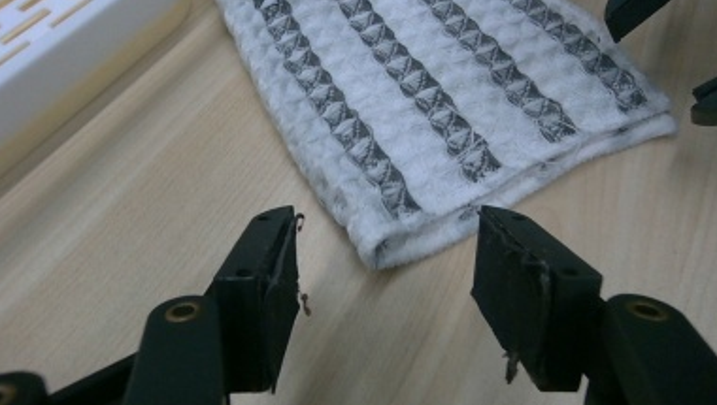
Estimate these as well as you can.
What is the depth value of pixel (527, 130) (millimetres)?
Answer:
149 millimetres.
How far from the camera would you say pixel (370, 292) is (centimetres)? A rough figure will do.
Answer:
12 centimetres.
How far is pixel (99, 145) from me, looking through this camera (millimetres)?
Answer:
141 millimetres.
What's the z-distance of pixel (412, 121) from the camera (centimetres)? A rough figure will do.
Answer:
15 centimetres.
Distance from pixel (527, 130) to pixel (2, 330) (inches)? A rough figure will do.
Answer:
7 inches.
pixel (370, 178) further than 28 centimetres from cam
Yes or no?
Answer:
No.
